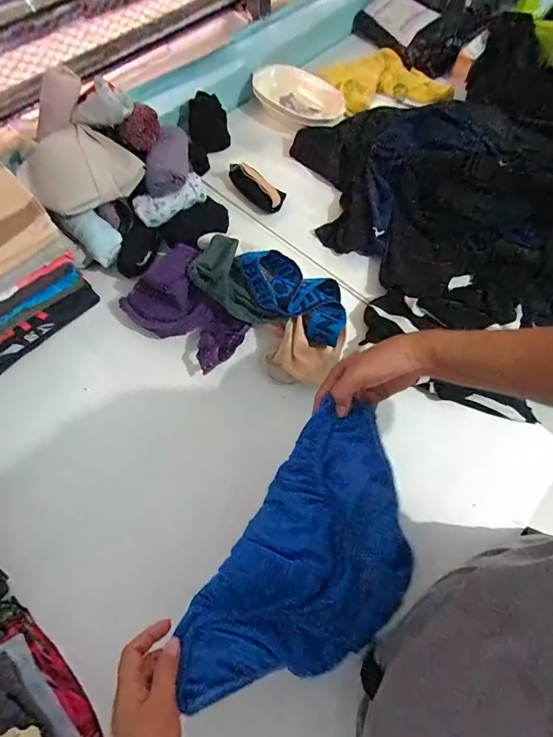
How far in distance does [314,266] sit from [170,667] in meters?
0.536

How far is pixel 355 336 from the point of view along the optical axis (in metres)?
0.602

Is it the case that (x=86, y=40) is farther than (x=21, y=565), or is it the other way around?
(x=86, y=40)

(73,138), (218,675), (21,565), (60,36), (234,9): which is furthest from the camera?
(234,9)

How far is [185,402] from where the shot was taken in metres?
0.552

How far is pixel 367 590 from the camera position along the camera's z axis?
0.377 metres

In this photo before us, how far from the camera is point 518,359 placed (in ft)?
1.229

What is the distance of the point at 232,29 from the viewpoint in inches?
31.07

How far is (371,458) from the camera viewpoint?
0.416m

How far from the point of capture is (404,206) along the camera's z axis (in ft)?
2.231

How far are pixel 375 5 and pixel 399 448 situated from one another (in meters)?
0.877

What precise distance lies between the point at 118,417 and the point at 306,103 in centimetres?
67.1

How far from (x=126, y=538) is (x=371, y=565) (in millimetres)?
300

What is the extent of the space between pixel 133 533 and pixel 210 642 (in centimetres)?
18.8

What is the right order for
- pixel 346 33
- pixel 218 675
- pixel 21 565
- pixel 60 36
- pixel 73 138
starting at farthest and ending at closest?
pixel 346 33, pixel 60 36, pixel 73 138, pixel 21 565, pixel 218 675

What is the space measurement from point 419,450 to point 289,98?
67.8cm

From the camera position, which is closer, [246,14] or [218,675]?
[218,675]

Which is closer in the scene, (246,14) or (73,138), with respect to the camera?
(73,138)

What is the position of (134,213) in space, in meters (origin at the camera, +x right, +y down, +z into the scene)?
(-0.210, -0.230, 0.613)

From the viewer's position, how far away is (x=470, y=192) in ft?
2.082

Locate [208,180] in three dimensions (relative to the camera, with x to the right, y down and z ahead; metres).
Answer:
(-0.119, -0.328, 0.724)

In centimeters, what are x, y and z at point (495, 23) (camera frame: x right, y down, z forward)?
(41.0, -64.7, 77.7)

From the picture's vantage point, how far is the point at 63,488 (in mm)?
507
